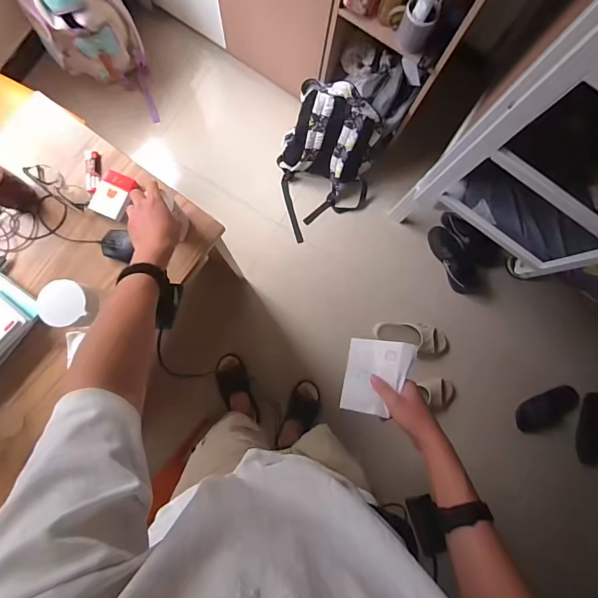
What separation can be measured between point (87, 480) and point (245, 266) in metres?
1.384

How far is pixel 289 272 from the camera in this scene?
5.196ft

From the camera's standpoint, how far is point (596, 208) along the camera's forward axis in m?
1.202

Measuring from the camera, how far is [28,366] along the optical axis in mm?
797

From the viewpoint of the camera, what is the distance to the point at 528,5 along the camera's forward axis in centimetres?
132.8

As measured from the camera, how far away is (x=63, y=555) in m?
0.232

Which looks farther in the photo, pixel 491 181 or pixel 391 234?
pixel 391 234

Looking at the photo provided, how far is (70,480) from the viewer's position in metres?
0.279

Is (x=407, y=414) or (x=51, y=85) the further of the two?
(x=51, y=85)

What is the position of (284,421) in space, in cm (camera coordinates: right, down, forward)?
(-5.4, 44.7, 142.8)

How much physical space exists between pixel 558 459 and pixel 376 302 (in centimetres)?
111.1

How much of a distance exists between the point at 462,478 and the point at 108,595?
45.4 centimetres

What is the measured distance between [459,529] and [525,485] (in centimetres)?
168.1

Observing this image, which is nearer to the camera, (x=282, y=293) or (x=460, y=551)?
(x=460, y=551)

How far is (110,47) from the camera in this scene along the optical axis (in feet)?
4.363

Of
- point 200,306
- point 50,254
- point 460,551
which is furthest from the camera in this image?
point 200,306

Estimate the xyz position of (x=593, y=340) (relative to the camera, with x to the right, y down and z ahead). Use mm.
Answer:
(1253, 175, 1636)

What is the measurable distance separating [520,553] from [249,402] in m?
1.316

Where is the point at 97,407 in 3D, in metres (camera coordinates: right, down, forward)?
(-0.171, 0.092, 0.329)

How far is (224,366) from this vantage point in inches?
57.56

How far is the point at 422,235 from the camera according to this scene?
159.3cm

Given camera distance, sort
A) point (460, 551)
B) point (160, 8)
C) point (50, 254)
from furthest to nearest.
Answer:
point (160, 8), point (50, 254), point (460, 551)

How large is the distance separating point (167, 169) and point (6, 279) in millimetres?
1588
